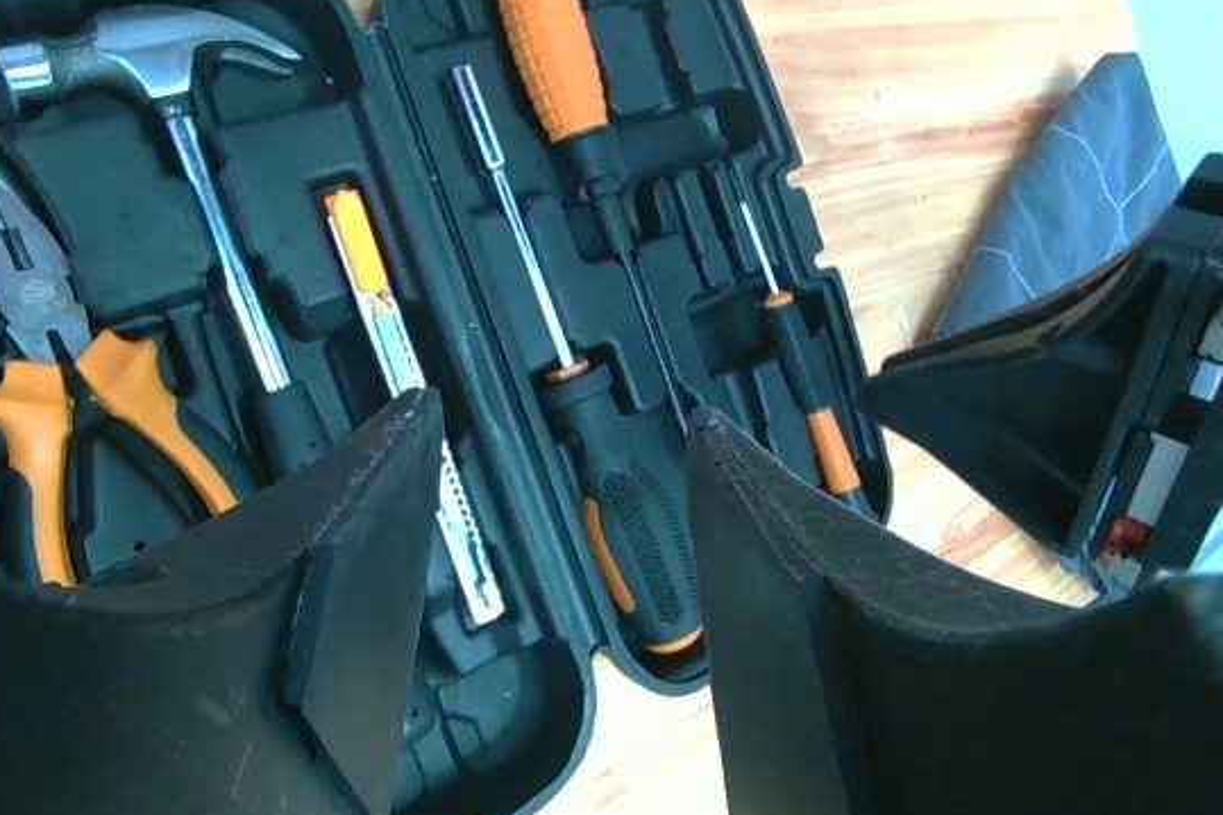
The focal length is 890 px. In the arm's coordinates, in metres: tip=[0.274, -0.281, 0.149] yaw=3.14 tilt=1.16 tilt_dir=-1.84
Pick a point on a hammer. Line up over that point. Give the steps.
Hammer: pixel (135, 53)
Going straight down, the gripper lands at: (328, 453)
Offset right in the picture ≈ -0.067 m
Offset up in the picture ≈ 0.097 m
Picture right, in the arm's axes = (cos(yaw), sin(yaw)) = (cos(3.14), sin(3.14)) = (-1.000, 0.002)
Picture up, in the arm's axes = (-sin(yaw), cos(yaw)) = (-0.002, -1.000)
Move = offset right · picture right + offset up · picture up = -0.067 · (-1.000, 0.002) + 0.097 · (-0.002, -1.000) = (0.067, -0.097) m
New position = tip + move = (0.274, -0.281) + (0.067, -0.097) = (0.341, -0.378) m
Distance to move = √(0.067² + (-0.097)²) = 0.118 m
Lined up to begin with (within 0.02 m)? 0.118 ≥ 0.02, so no
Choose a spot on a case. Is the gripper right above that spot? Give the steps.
Case: pixel (361, 116)
Going straight down, the gripper lands at: (328, 453)
Offset right in the picture ≈ -0.009 m (as if seen from straight overhead; perspective puts the point's pixel right of the landing spot)
Offset up in the picture ≈ 0.092 m
Picture right, in the arm's axes = (cos(yaw), sin(yaw)) = (cos(3.14), sin(3.14)) = (-1.000, 0.002)
Picture up, in the arm's axes = (-sin(yaw), cos(yaw)) = (-0.002, -1.000)
Move = offset right · picture right + offset up · picture up = -0.009 · (-1.000, 0.002) + 0.092 · (-0.002, -1.000) = (0.009, -0.092) m
New position = tip + move = (0.274, -0.281) + (0.009, -0.092) = (0.283, -0.373) m
Distance to move = √(0.009² + (-0.092)²) = 0.092 m
Lined up (within 0.02 m)? 0.092 ≥ 0.02, so no
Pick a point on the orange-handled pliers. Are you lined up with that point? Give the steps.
Orange-handled pliers: pixel (23, 271)
Going straight down, the gripper lands at: (328, 453)
Offset right in the picture ≈ -0.084 m
Offset up in the picture ≈ 0.038 m
Picture right, in the arm's axes = (cos(yaw), sin(yaw)) = (cos(3.14), sin(3.14)) = (-1.000, 0.002)
Picture up, in the arm's axes = (-sin(yaw), cos(yaw)) = (-0.002, -1.000)
Move = offset right · picture right + offset up · picture up = -0.084 · (-1.000, 0.002) + 0.038 · (-0.002, -1.000) = (0.084, -0.038) m
New position = tip + move = (0.274, -0.281) + (0.084, -0.038) = (0.358, -0.319) m
Distance to move = √(0.084² + (-0.038)²) = 0.092 m
Lined up (within 0.02 m)? 0.092 ≥ 0.02, so no
